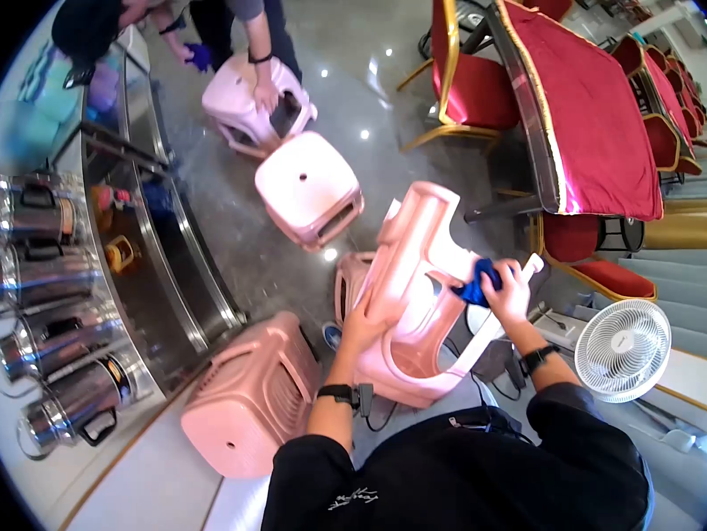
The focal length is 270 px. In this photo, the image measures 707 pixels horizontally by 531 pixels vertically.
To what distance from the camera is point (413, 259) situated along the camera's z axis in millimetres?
569

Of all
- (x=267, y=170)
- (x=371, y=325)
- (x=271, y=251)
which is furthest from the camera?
(x=271, y=251)

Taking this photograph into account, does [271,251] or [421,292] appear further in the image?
[271,251]

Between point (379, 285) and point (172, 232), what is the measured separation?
1.10 meters

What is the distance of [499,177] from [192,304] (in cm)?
177.2

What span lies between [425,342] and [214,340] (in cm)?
85.9

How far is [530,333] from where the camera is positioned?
1.425 feet

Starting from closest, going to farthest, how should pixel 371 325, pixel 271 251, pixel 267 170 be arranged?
pixel 371 325, pixel 267 170, pixel 271 251

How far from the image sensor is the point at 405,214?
0.60m

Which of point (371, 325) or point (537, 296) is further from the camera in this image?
point (537, 296)

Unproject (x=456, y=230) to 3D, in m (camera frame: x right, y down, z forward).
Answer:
(0.550, -0.193, 1.385)

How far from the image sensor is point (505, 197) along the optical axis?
1.17 metres

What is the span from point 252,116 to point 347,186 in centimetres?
45.2

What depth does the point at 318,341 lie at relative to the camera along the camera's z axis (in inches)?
56.29

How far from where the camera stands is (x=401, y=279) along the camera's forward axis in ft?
1.90

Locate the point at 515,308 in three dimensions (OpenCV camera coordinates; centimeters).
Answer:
(32.1, 8.4, 47.0)

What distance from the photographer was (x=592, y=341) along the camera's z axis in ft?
1.84

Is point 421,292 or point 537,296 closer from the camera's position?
point 421,292

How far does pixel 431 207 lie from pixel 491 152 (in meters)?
1.08

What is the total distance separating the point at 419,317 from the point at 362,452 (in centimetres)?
48.9

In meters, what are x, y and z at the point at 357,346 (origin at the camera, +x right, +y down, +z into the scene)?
(0.008, 0.166, 0.544)

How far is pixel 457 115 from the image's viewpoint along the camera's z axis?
90.6 centimetres

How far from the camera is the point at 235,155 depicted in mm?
1218
